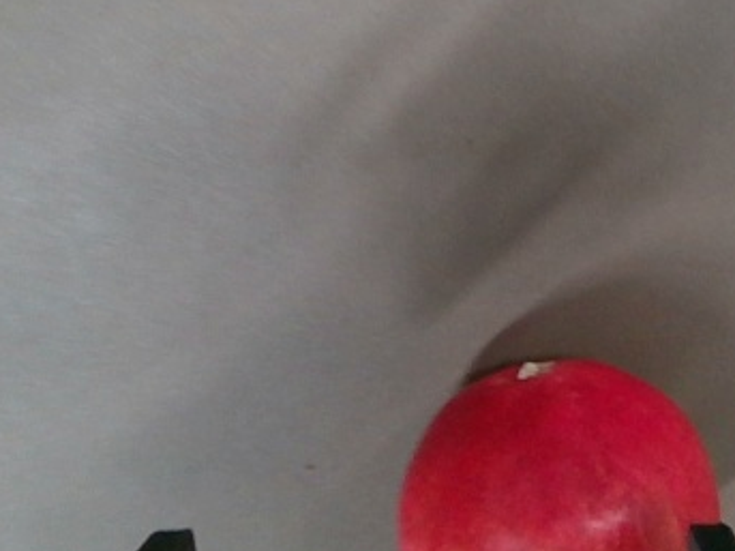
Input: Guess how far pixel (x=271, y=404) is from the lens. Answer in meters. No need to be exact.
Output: Approximately 0.23 m.
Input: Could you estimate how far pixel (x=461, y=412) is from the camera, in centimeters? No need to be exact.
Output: Somewhere near 19 cm.
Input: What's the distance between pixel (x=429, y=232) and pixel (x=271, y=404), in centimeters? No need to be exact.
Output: roughly 7 cm
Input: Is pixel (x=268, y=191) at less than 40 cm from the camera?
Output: yep
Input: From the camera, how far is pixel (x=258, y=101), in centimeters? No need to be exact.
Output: 19 cm from the camera.
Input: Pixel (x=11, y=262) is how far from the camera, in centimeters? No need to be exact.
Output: 22 cm from the camera.
